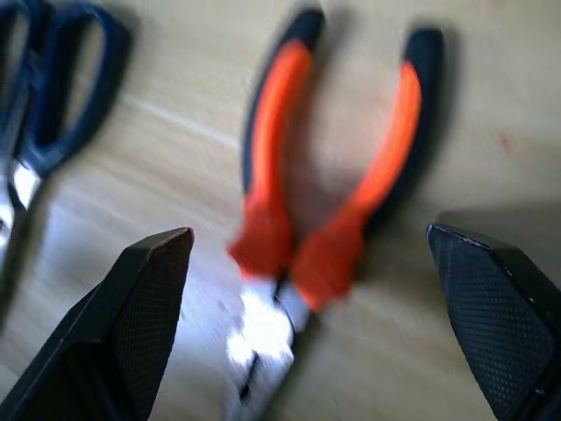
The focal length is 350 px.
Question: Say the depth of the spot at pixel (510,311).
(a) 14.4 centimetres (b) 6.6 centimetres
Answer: b

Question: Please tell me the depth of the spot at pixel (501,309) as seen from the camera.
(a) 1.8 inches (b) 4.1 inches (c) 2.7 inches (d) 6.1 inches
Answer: c

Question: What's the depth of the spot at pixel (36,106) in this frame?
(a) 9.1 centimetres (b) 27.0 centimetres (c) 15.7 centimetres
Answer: c

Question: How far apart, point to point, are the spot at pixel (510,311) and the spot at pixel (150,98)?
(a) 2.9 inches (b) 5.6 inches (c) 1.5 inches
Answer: b

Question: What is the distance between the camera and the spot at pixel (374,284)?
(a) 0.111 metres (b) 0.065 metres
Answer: a

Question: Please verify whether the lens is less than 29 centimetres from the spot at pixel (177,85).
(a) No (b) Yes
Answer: b

